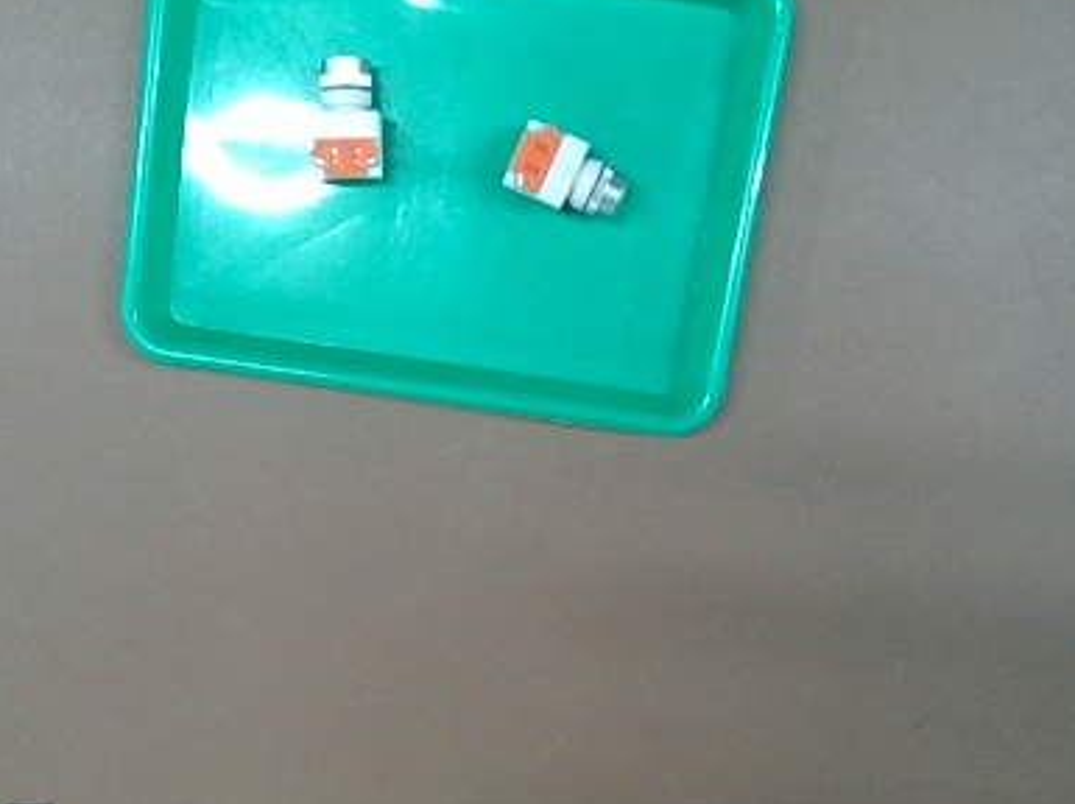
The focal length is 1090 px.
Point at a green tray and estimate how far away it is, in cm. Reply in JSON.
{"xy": [423, 280], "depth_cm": 61.4}
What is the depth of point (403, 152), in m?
0.60
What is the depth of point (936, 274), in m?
0.61
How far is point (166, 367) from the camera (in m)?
0.63
